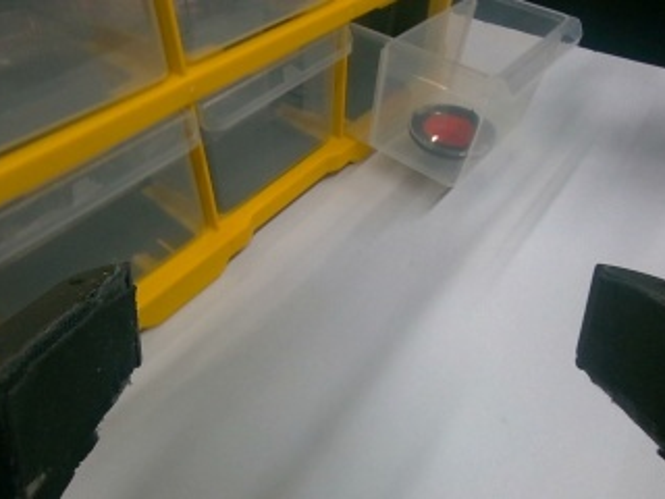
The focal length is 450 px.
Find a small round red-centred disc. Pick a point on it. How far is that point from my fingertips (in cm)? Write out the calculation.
Where the fingertips would meet: pixel (356, 279), depth ≈ 11.4 cm
Small round red-centred disc: pixel (447, 127), depth ≈ 27.4 cm
Forward = object depth − fingertip depth = 27.4 − 11.4 = 16.0 cm
Right of the fingertips ≈ 6.9 cm
Down from the fingertips ≈ -8.2 cm
Distance = √(forward² + right² + down²) = √(16.0² + 6.9² + (-8.2)²) = 19.3 cm
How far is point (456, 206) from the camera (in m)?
0.32
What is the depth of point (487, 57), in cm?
34.5
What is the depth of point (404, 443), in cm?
21.4
